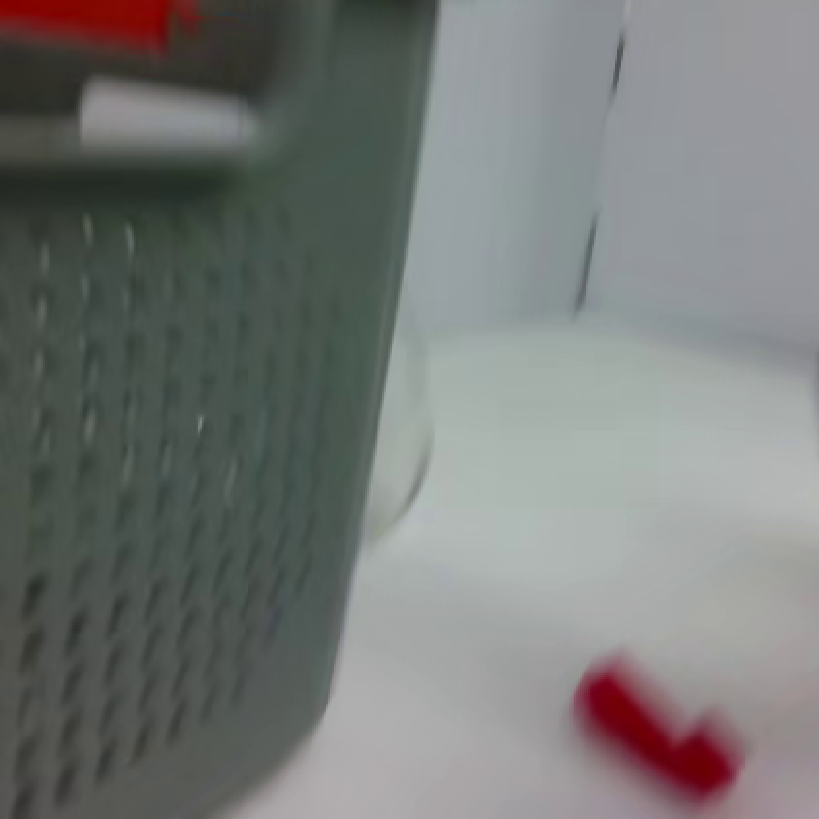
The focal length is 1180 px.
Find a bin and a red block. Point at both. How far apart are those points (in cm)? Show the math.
Bin: at (99, 470), depth: about 22.5 cm
Red block: at (656, 730), depth: about 33.8 cm
Gap in the image plane: about 15.8 cm
Depth gap = 33.8 - 22.5 = 11.3 cm
Straight-line distance = sqrt(gap in the image plane^2 + depth gap^2) = sqrt(15.8^2 + 11.3^2) = 19.4 cm
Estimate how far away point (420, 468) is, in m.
0.495
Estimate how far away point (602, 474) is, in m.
0.568
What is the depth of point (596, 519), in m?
0.511
